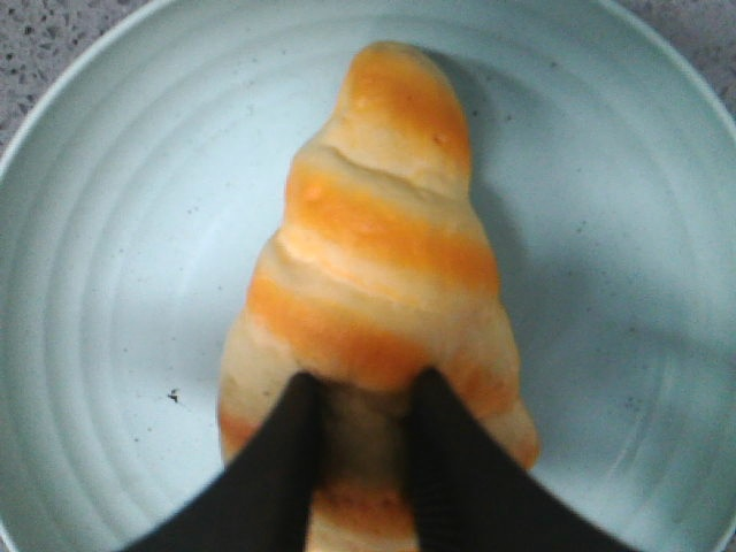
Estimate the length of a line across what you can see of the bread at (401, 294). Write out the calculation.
Real span ≈ 6.1 cm
Opposite edges: (229, 333), (497, 273)
Apparent span = sqrt((497 - 229)^2 + (333 - 273)^2) = 275 px
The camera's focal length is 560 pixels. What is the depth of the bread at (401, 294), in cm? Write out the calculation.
Distance = focal length * real span / apparent span = 560 * 6.1 / 275 = 12.4 cm
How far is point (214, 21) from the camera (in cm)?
13.3
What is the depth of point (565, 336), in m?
0.157
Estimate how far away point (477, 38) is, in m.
0.140
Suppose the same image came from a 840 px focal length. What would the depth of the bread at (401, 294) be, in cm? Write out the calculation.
Distance = focal length * real span / apparent span = 840 * 6.1 / 275 = 18.6 cm
